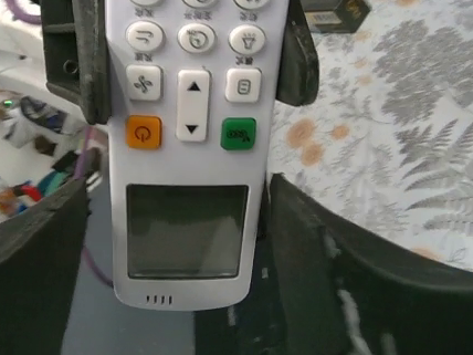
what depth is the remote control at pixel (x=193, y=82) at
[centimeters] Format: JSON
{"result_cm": 11.4}
